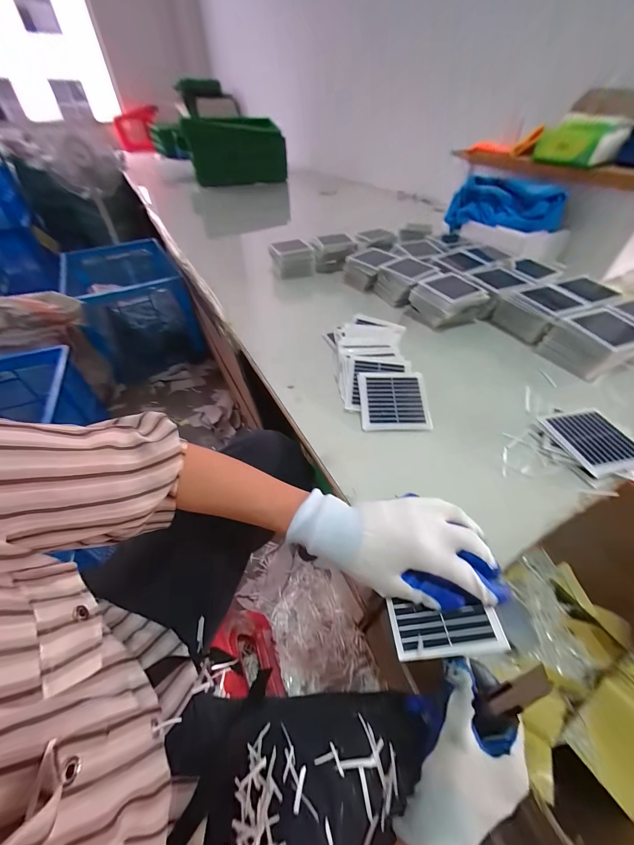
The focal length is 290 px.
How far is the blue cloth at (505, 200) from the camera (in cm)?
75.7
